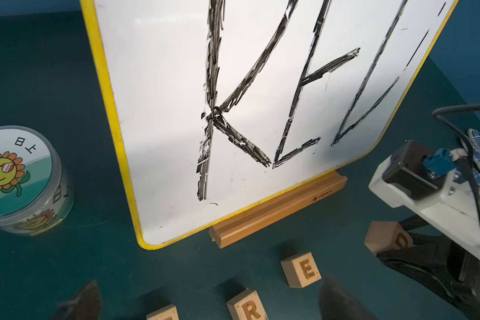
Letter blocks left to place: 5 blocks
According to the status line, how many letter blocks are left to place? There are 5 blocks left to place.
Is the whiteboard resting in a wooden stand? Yes, it is.
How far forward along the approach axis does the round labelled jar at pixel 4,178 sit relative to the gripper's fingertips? Roughly 11.7 centimeters.
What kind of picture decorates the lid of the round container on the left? The lid is decorated with a cartoon flower that has orange petals.
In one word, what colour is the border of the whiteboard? Yellow
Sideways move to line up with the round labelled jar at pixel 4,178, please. 17.2 centimeters to the left.
